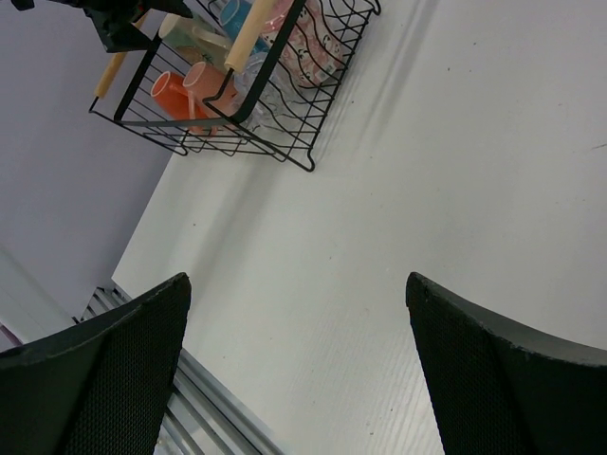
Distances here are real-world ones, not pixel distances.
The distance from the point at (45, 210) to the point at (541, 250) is 82.8 cm.
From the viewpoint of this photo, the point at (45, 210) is 73.1 cm away.
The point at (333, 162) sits 50.7 cm from the camera.
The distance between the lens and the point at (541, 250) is 31.1 cm.
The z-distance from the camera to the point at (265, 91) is 50.5 cm.
